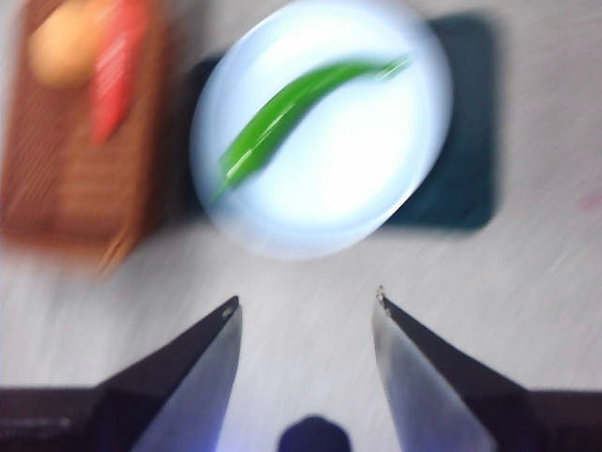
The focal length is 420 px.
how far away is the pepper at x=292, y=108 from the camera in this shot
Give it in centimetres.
32.8 centimetres or so.
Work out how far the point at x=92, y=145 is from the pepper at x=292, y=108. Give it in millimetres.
Best guess: 248 millimetres.
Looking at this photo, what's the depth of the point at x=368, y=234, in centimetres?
Looks like 32.2 centimetres.
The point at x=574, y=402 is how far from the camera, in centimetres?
The depth is 5.6 centimetres.
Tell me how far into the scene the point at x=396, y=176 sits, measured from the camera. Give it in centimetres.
It's 30.1 centimetres away.
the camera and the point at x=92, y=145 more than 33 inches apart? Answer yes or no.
No
